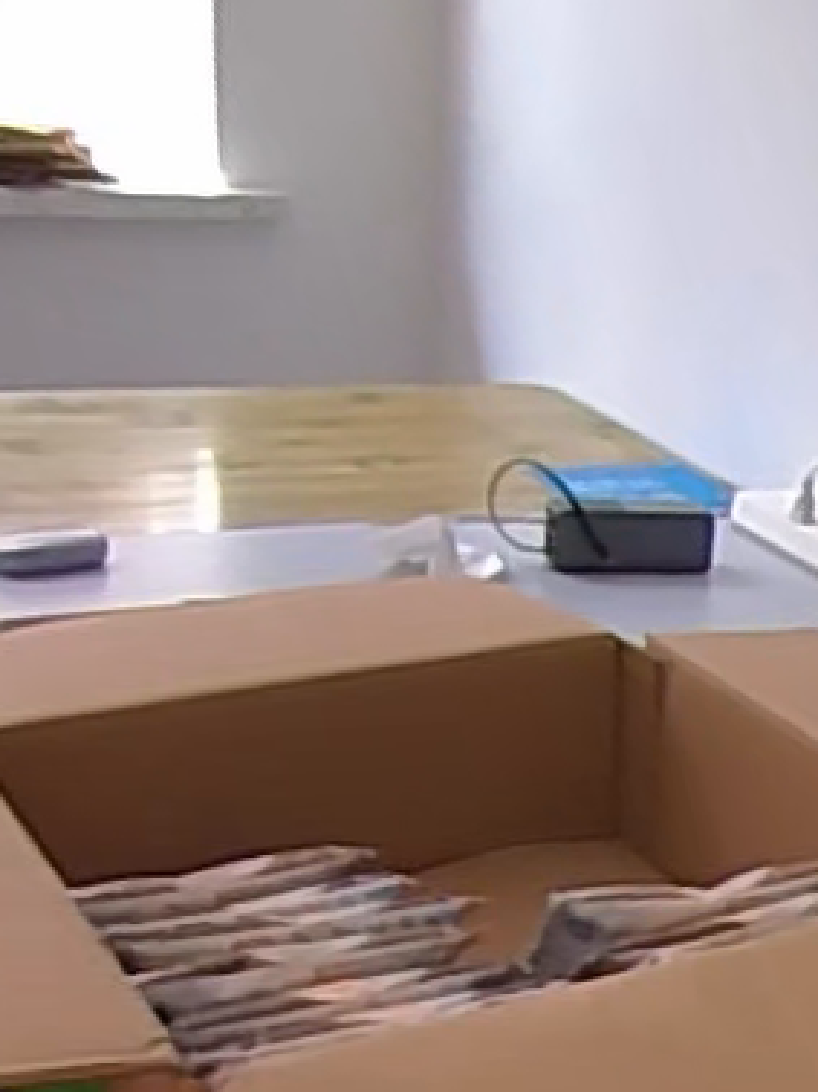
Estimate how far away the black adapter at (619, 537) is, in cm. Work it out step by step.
Opposite edges: (544, 540), (714, 542)
Actual span ≈ 13.6 cm
Span in the image = √((714 − 544)² + (542 − 540)²) = 170 px
Focal length ≈ 1810 px
Distance = focal length × actual span ÷ span in the image = 1810 × 13.6 ÷ 170 = 144.8 cm
